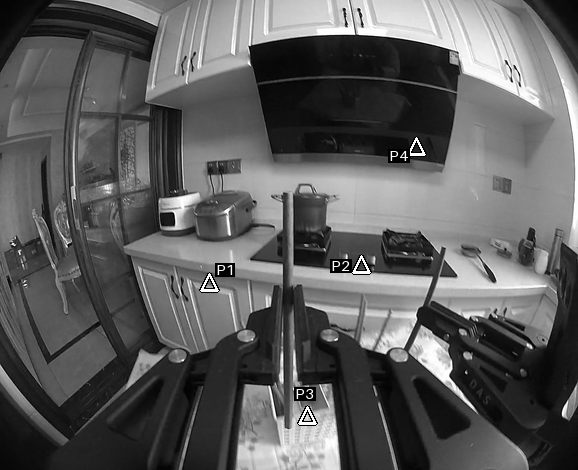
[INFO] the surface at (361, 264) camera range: 78.8 centimeters
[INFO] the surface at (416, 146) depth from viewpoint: 86.8 centimeters
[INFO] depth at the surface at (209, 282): 87.9 centimeters
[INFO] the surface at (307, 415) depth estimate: 22.4 centimeters
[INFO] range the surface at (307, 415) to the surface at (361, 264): 63.0 centimeters
